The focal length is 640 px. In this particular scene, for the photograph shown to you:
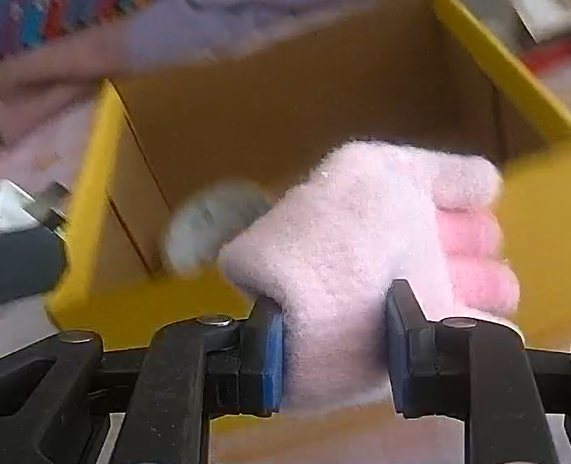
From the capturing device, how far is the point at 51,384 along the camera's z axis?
79mm

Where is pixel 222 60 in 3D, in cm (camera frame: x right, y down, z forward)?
(-4.3, -11.3, 41.2)

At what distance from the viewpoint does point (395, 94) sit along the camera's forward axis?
1.439ft

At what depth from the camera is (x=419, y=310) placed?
11.6 cm

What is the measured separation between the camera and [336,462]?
0.297 metres

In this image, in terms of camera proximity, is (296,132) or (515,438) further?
(296,132)

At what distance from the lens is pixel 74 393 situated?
0.079 metres

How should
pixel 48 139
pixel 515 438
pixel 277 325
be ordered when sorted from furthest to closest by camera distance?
pixel 48 139 → pixel 277 325 → pixel 515 438

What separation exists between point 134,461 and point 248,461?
0.860 feet

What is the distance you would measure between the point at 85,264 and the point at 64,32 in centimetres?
60.9

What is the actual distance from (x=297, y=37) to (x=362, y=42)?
0.143 feet

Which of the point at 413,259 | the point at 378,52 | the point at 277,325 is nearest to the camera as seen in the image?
the point at 277,325

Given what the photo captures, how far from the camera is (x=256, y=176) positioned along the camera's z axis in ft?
1.551

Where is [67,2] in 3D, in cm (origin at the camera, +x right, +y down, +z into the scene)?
(-29.4, -29.3, 77.1)

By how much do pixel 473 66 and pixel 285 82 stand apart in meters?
0.129

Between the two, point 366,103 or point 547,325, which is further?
point 366,103

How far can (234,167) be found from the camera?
0.465m

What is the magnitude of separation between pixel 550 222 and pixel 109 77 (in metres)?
0.568

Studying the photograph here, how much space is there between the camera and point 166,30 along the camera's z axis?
0.668 meters

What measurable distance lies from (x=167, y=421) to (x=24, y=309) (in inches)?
16.62

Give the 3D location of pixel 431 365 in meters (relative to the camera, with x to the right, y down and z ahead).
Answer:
(0.022, 0.021, 0.097)

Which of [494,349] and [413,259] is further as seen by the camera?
[413,259]

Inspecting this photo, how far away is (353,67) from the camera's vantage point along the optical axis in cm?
42.3
